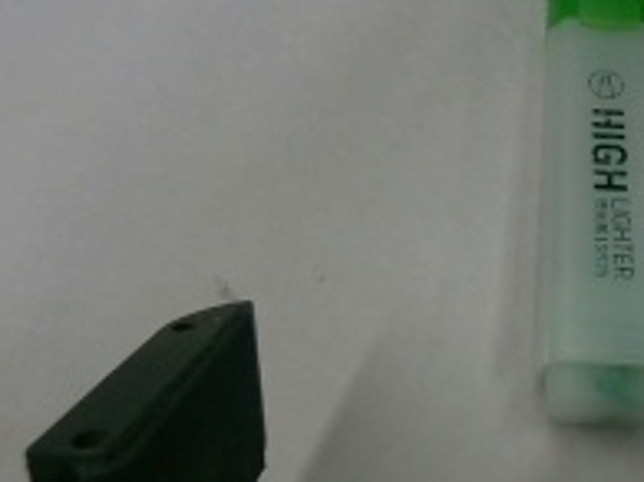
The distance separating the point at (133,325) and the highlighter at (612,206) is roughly 9.1 cm.
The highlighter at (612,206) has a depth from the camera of 12.1 cm.
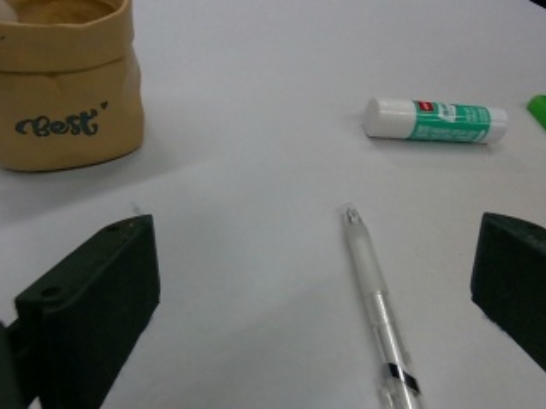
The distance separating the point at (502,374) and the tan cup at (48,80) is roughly 23.1 cm.
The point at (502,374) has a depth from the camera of 15.8 cm.
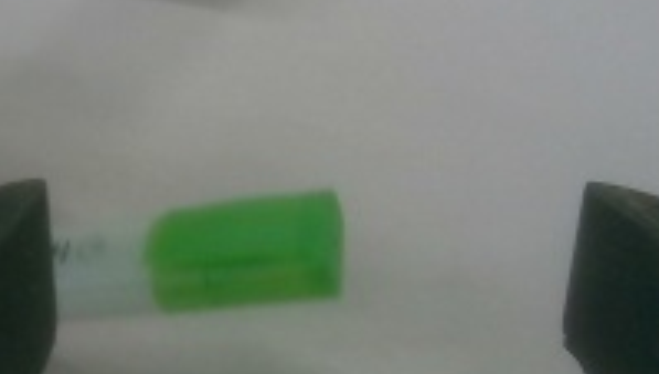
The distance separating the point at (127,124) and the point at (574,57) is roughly 16.4 cm.
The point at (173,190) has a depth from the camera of 24.1 cm.
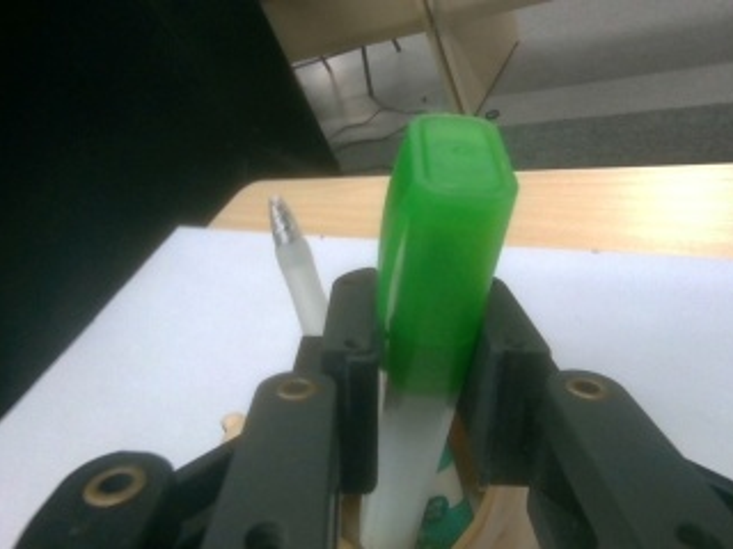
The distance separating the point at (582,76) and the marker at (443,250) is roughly 182.4 cm.
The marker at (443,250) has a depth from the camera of 7.2 cm.
